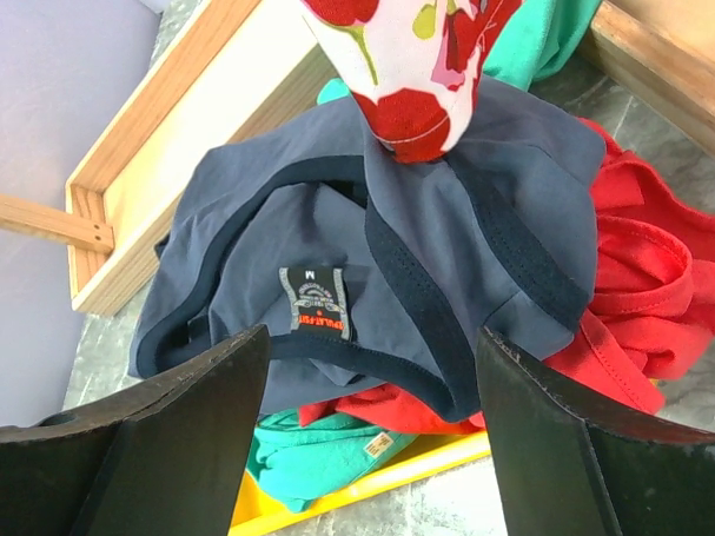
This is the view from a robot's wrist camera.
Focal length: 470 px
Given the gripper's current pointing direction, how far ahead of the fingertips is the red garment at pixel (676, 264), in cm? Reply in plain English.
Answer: The red garment at pixel (676, 264) is 6.3 centimeters ahead.
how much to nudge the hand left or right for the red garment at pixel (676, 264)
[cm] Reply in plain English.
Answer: Close to 14.1 centimeters right.
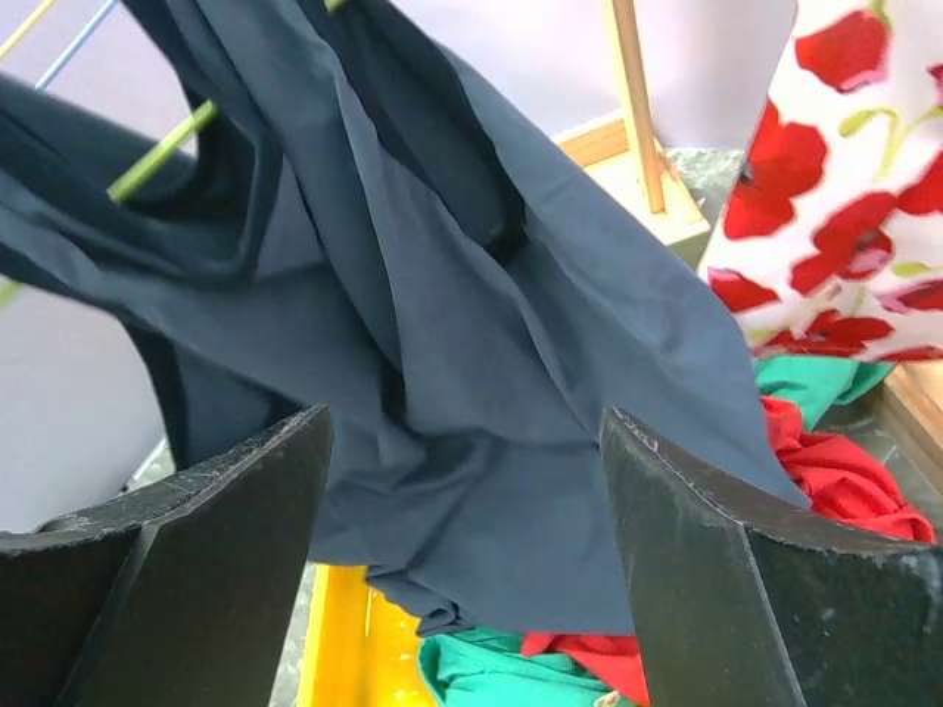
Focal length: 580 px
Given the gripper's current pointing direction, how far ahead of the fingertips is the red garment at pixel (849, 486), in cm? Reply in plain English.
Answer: The red garment at pixel (849, 486) is 7.5 centimeters ahead.
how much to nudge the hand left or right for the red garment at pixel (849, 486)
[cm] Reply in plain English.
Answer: Close to 22.0 centimeters right.
